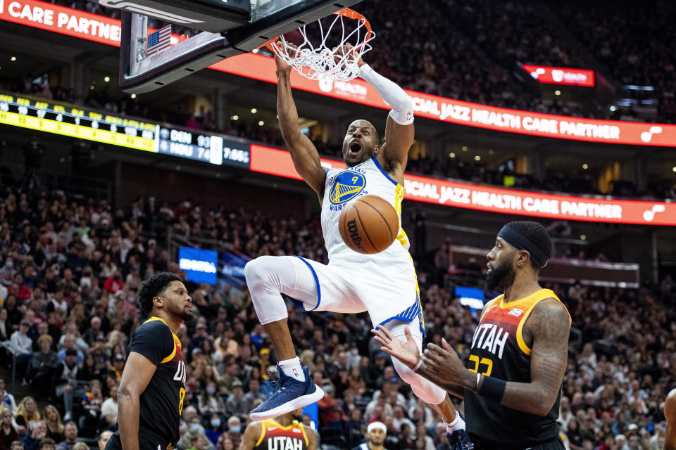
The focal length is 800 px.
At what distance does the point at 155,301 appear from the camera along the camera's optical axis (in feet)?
18.4

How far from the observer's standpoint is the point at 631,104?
106ft

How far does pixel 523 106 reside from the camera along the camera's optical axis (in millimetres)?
30875

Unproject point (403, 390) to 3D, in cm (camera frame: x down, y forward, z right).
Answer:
(307, 1488, 122)

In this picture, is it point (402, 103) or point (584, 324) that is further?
point (584, 324)

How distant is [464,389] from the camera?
13.3 feet

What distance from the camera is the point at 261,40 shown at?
5.67m

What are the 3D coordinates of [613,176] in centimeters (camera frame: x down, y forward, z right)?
(-209, 3475, 1194)

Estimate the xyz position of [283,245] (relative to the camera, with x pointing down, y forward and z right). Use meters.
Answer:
(0.58, 22.36, -1.52)

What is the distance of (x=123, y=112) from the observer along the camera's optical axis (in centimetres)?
2255

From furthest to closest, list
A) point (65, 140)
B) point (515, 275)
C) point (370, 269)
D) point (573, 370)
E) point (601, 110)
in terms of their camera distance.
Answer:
point (601, 110)
point (65, 140)
point (573, 370)
point (370, 269)
point (515, 275)

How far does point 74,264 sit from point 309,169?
34.9 feet

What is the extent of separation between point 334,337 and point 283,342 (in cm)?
1102

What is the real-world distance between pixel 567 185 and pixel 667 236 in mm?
6811

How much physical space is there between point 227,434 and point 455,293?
15.5 meters

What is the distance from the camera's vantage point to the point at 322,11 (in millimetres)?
5277

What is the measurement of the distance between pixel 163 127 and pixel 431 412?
39.3ft

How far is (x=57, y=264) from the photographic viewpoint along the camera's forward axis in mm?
14906

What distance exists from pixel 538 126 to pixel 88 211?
17.5 metres

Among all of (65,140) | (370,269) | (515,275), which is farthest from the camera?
(65,140)

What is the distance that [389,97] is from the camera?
607cm

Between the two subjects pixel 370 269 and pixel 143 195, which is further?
pixel 143 195

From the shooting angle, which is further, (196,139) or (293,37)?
(196,139)
